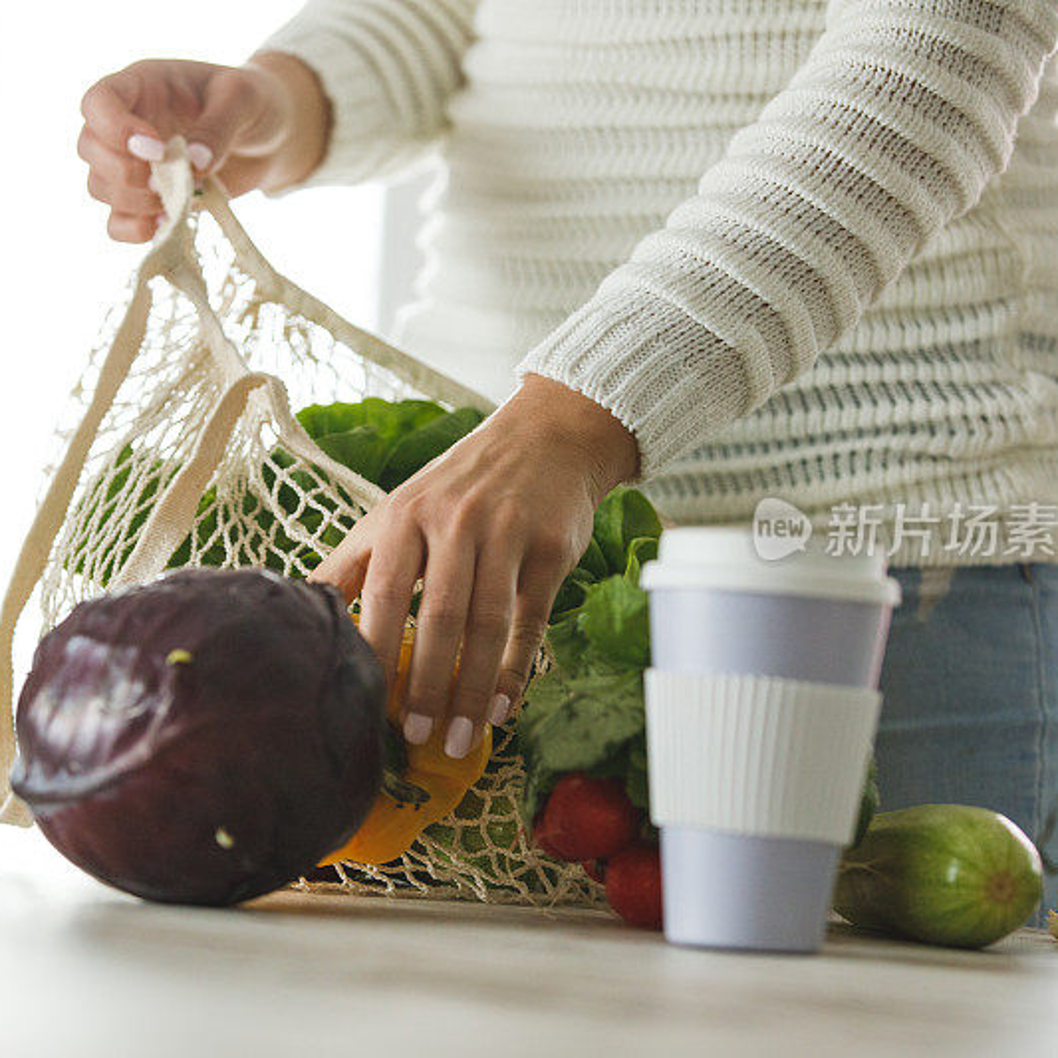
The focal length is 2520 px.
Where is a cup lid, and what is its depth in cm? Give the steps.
Position in the image: (761, 572)
Edge pixels: (644, 566), (900, 586)
Span in pixels = sqrt((900 - 644)^2 + (586 - 566)^2) = 257 px
True span: about 9.0 cm
Distance = focal length * true span / span in pixels = 2520 * 9.0 / 257 = 88.2 cm
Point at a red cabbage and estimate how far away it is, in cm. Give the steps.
Position in the image: (203, 733)
Edge pixels: (12, 781), (382, 689)
Span in pixels = sqrt((382 - 12)^2 + (781 - 689)^2) = 381 px
True span: about 13.9 cm
Distance = focal length * true span / span in pixels = 2520 * 13.9 / 381 = 91.9 cm
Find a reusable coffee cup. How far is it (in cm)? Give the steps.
Position in the image: (757, 729)
Edge pixels: (745, 947), (749, 530)
Span in pixels = sqrt((749 - 745)^2 + (947 - 530)^2) = 417 px
True span: about 14.8 cm
Distance = focal length * true span / span in pixels = 2520 * 14.8 / 417 = 89.4 cm
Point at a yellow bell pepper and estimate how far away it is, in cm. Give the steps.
Position in the image: (421, 773)
Edge pixels: (386, 862), (413, 630)
Span in pixels = sqrt((413 - 386)^2 + (862 - 630)^2) = 234 px
True span: about 9.4 cm
Distance = focal length * true span / span in pixels = 2520 * 9.4 / 234 = 101.2 cm
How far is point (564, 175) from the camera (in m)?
1.444
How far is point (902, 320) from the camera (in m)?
1.342
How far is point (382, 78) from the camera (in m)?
1.539
